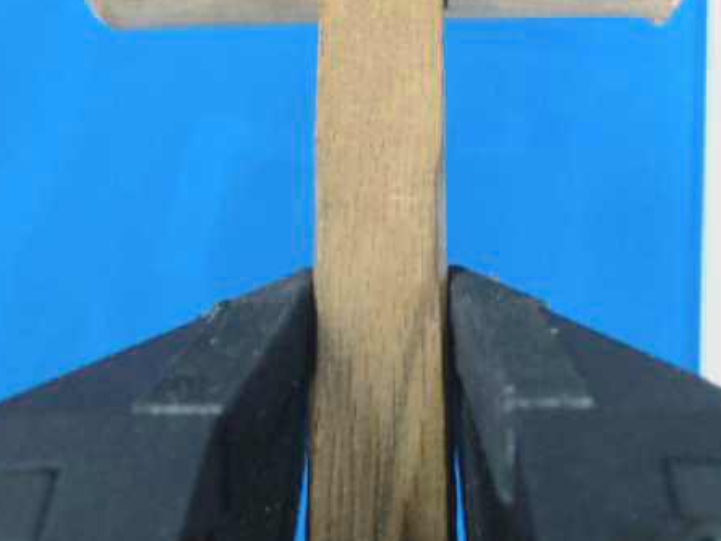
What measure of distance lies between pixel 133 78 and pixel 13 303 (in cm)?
10.2

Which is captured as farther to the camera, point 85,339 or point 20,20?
point 20,20

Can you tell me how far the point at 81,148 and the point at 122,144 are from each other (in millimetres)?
16

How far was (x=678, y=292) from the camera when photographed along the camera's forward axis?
13.24 inches

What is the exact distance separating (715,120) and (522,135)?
68 mm

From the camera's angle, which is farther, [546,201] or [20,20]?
[20,20]

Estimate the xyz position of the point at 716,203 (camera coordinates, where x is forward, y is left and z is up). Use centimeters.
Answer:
(35.1, -12.0, 2.3)

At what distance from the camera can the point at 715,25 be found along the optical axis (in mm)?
390

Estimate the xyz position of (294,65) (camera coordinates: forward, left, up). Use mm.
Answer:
(404, 26, 79)

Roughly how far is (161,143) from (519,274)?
5.65 inches

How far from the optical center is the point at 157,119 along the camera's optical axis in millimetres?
399

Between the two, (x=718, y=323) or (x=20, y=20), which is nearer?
(x=718, y=323)

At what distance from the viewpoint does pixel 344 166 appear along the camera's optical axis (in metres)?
0.146

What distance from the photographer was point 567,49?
1.285ft

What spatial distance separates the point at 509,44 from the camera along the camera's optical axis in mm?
396

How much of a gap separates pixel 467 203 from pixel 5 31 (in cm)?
21.0

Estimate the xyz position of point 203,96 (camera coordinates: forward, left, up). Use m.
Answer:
(0.402, 0.060, 0.066)

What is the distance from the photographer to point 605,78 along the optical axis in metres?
0.383

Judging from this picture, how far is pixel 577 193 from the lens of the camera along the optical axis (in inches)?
14.13

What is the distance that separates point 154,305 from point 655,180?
0.176 metres

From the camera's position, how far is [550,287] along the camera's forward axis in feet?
1.123
